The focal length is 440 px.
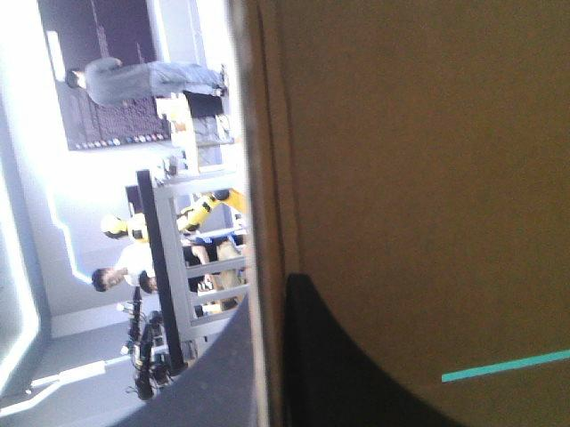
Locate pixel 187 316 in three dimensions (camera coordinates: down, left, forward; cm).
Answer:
(49.0, 36.9, 173.5)

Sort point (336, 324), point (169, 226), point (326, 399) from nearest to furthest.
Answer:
point (326, 399) < point (336, 324) < point (169, 226)

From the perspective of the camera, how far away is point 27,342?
15.016 feet

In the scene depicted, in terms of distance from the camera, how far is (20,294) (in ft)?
15.130

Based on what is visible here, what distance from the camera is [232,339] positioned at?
0.083 meters

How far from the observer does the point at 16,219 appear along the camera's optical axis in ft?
15.081

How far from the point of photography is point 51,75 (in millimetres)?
4676

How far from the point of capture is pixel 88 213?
495.7 cm

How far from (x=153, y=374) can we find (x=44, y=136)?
376.6cm

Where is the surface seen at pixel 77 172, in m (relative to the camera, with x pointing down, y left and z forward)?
(-0.215, 2.236, 4.873)

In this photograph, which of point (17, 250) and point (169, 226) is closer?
point (169, 226)

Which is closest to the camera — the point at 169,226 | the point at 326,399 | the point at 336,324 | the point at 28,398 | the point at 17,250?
the point at 326,399

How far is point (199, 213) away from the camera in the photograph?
318.1cm

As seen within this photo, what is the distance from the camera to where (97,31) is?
473.6cm

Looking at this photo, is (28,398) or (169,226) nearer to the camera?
(169,226)

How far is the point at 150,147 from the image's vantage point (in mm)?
4990

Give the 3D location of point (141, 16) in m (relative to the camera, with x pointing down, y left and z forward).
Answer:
(-1.904, 1.521, 4.813)

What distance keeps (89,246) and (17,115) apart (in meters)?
1.586

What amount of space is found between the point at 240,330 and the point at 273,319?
1.0cm

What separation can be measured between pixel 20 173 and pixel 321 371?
17.915ft

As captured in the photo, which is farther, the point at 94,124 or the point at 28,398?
the point at 94,124

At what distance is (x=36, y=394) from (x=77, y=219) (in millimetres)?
2777

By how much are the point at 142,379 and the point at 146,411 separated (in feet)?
6.598
